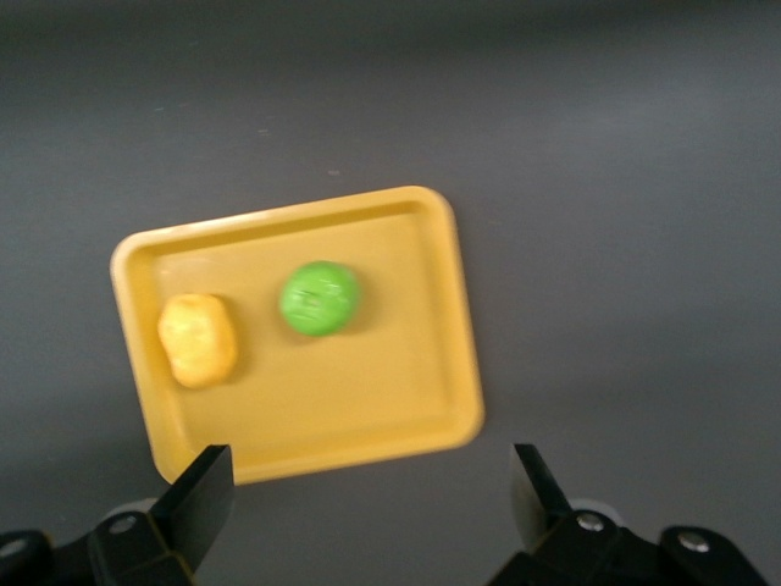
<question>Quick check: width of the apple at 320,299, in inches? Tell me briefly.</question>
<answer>Best guess: 2.8 inches.</answer>
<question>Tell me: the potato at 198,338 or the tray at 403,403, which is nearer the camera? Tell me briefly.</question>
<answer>That's the potato.</answer>
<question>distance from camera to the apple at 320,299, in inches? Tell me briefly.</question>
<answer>The depth is 16.5 inches.</answer>
